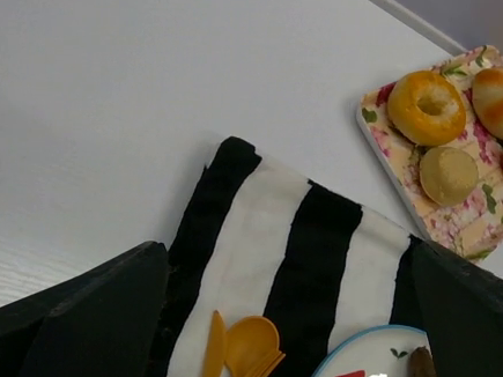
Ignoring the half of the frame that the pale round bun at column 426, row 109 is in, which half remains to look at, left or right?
Left.

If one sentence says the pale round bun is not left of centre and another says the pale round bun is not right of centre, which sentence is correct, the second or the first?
The first.

